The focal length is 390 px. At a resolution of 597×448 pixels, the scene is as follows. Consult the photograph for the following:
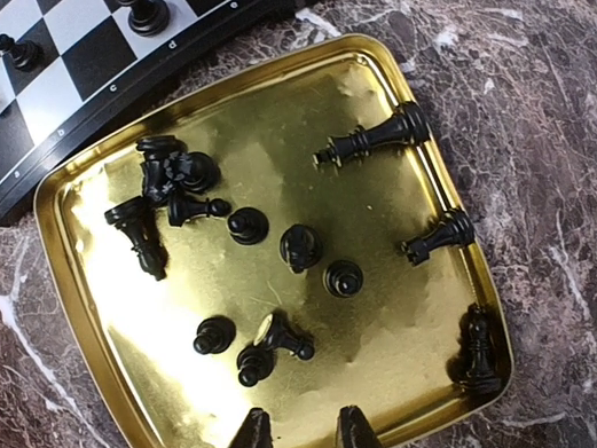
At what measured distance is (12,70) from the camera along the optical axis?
0.153 metres

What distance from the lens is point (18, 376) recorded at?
168 millimetres

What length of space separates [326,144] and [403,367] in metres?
0.103

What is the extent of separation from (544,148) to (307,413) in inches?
6.61

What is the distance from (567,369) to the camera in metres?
0.161

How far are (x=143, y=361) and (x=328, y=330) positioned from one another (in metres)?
0.086

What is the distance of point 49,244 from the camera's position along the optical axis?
0.155 metres

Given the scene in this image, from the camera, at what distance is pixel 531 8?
0.537ft

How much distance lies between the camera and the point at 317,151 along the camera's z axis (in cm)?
15.3

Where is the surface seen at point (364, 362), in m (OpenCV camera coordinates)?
(0.029, 0.060, 0.162)

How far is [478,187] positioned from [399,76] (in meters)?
0.061

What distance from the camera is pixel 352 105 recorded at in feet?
0.539

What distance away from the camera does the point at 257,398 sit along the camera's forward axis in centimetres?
16.3

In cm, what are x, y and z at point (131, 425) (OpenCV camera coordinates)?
(-7.9, 9.4, 15.6)

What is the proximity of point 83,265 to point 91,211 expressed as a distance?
26mm

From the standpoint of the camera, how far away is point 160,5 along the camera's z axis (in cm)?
14.5

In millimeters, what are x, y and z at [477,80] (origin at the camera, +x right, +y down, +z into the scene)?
(84, -68, 164)

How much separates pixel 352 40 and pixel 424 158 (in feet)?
0.194
